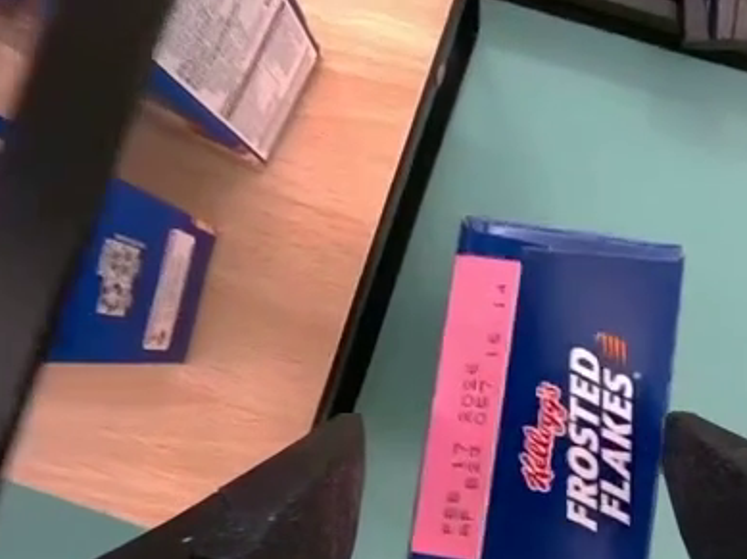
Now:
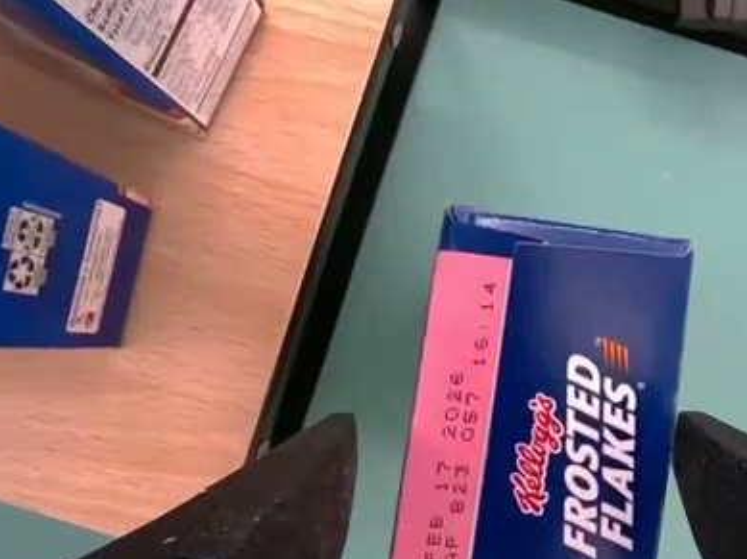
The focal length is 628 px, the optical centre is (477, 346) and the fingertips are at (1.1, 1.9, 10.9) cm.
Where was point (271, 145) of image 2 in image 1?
[325, 177]
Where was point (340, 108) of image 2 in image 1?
[388, 143]
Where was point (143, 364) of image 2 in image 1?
[204, 378]
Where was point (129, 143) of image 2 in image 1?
[198, 176]
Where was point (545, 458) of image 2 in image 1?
[551, 440]
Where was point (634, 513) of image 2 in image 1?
[631, 491]
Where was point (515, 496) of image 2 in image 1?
[523, 474]
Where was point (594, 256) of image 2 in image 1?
[593, 260]
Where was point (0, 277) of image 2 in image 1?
[94, 301]
